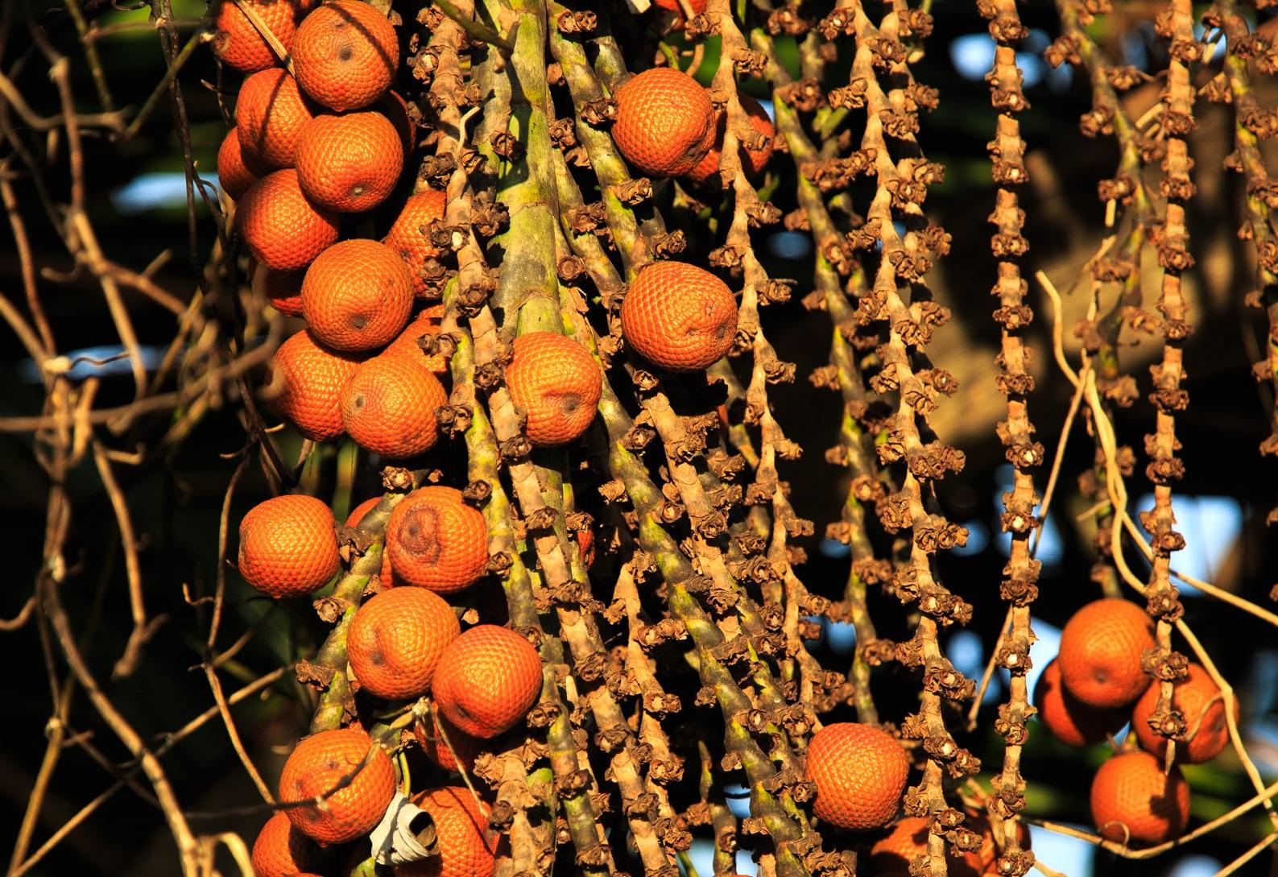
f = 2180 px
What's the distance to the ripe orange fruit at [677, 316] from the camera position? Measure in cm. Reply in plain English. The ripe orange fruit at [677, 316] appears at a camera distance of 83.3 centimetres.
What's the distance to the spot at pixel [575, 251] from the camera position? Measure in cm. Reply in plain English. The spot at pixel [575, 251] appears at a camera distance of 88.7 centimetres.
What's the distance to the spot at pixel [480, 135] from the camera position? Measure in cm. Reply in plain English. The spot at pixel [480, 135] appears at a camera distance of 86.7 centimetres.
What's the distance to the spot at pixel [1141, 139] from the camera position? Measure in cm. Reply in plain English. The spot at pixel [1141, 139] appears at a camera distance of 98.4 centimetres.
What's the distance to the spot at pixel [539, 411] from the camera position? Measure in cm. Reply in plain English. The spot at pixel [539, 411] appears at a camera distance of 81.7 centimetres.
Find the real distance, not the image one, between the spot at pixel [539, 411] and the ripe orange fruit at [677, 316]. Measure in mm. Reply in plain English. The spot at pixel [539, 411] and the ripe orange fruit at [677, 316] are 66 millimetres apart.
